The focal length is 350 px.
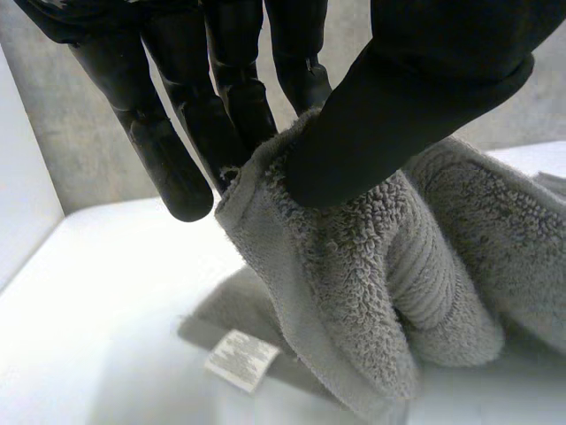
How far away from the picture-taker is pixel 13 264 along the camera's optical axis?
0.437 m

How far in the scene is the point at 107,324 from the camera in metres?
0.361

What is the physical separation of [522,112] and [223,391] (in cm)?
82.2

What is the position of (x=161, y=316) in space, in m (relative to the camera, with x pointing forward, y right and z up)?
(0.371, -0.132, -0.109)

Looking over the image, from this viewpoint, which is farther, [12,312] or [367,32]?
[367,32]

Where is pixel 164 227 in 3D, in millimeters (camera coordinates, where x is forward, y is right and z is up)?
(539, -185, -20)

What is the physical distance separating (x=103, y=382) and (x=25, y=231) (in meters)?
0.293

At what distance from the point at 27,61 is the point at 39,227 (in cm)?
25.1

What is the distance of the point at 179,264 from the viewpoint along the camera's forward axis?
1.496ft

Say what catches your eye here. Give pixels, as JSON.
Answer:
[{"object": "towel", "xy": [371, 266]}, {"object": "white label", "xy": [240, 359]}]

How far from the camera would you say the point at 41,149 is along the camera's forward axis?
1.872 feet

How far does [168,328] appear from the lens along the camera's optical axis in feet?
1.170

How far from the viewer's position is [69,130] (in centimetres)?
57.0

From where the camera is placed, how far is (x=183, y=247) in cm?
49.0

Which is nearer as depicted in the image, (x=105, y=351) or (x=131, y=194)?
(x=105, y=351)

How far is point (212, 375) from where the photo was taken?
0.300 metres

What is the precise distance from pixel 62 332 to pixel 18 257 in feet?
0.553

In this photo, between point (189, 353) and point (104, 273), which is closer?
point (189, 353)
